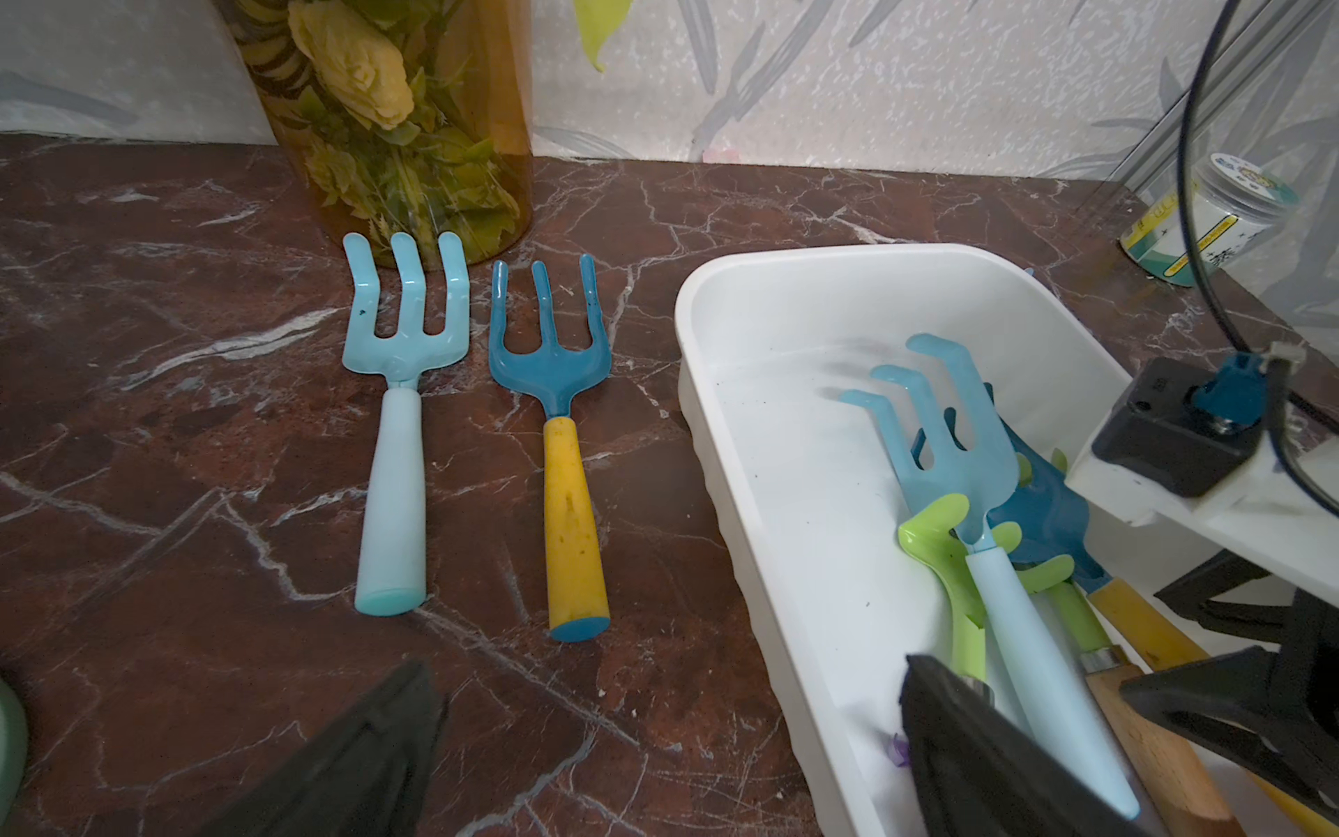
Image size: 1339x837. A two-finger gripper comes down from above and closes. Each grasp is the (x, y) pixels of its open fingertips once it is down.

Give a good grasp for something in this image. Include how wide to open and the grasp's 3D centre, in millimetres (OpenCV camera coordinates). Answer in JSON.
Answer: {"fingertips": [[522, 531], [614, 519]], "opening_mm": 44, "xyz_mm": [-48, 50, 229]}

